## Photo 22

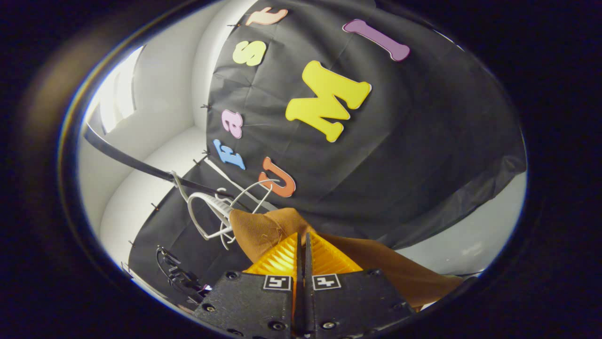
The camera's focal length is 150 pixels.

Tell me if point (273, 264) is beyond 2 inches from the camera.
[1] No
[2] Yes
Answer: [2]
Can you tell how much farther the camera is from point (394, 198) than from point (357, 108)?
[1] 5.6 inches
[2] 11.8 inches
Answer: [1]
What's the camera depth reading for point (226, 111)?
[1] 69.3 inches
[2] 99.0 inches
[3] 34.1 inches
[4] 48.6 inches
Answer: [3]
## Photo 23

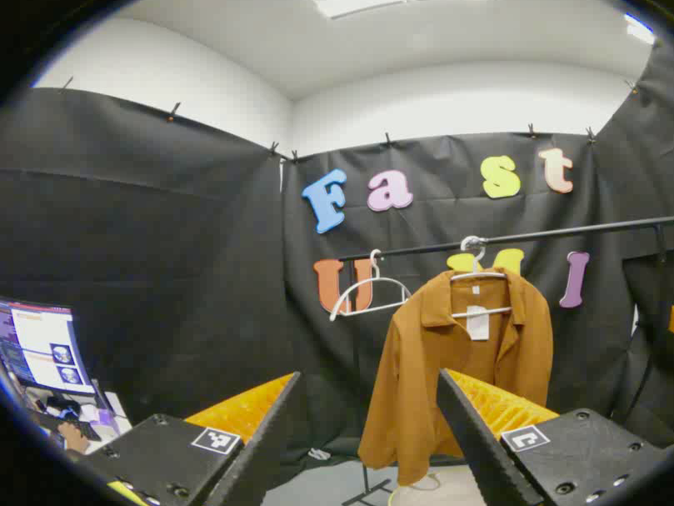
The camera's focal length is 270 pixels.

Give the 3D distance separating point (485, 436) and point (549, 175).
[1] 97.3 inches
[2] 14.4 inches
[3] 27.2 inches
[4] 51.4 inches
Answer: [4]
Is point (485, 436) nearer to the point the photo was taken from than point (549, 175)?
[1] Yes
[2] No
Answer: [1]
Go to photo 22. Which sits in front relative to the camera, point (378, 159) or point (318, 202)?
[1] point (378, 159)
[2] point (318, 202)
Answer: [1]
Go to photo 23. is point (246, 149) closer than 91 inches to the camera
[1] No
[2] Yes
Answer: [2]
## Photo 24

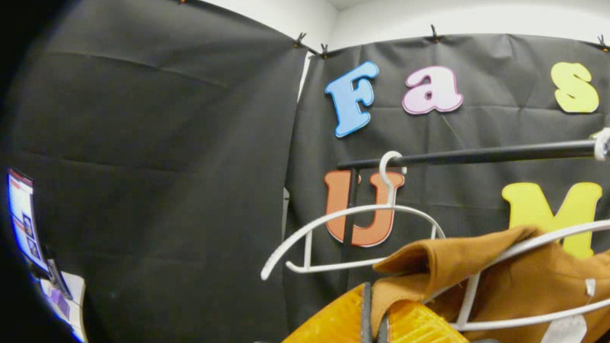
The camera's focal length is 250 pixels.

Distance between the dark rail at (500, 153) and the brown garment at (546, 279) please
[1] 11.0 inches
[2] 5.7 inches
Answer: [2]
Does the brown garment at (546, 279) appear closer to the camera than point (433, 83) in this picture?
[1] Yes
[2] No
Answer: [1]
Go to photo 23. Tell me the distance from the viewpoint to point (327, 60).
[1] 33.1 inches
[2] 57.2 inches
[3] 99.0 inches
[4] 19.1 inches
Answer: [2]
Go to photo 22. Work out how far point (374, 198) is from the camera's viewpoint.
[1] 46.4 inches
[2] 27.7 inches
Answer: [2]
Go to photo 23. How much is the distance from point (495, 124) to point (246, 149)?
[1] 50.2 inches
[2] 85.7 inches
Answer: [1]
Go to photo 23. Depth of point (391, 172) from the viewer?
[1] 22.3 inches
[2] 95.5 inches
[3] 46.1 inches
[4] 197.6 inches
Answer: [3]
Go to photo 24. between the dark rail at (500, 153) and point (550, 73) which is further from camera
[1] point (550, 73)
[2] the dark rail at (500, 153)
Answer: [1]
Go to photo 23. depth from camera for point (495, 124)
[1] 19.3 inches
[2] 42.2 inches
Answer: [2]
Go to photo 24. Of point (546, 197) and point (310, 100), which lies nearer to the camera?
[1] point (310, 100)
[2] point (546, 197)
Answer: [2]
